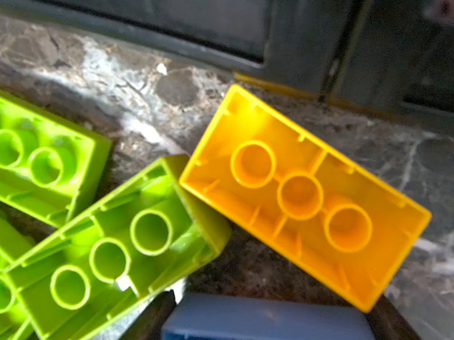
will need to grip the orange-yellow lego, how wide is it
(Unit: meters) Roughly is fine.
Looks like 0.03 m.
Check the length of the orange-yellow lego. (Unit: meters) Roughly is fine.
Probably 0.06 m.
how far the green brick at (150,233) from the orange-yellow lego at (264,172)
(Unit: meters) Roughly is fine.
They're about 0.04 m apart.
